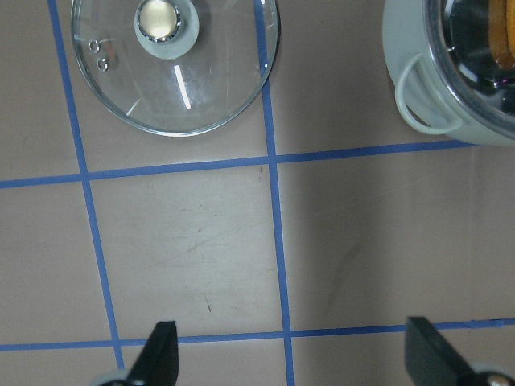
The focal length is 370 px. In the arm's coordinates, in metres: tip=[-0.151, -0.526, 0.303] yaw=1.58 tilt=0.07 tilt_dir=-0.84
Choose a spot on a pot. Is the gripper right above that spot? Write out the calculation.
Pot: pixel (437, 104)
Where the gripper would land: (284, 200)
Error right in the picture: about 0.136 m
Error up in the picture: about 0.106 m
Picture right, in the arm's axes = (cos(yaw), sin(yaw)) = (cos(1.58), sin(1.58)) = (-0.009, 1.000)
Picture up, in the arm's axes = (-sin(yaw), cos(yaw)) = (-1.000, -0.009)
Move = error right * picture right + error up * picture up = 0.136 * (-0.009, 1.000) + 0.106 * (-1.000, -0.009) = (-0.107, 0.135) m
Target = tip + move = (-0.151, -0.526) + (-0.107, 0.135) = (-0.258, -0.391) m
Length of the move = sqrt((-0.107)^2 + 0.135^2) = 0.172 m
Lined up (within 0.02 m)? 0.172 >= 0.02, so no
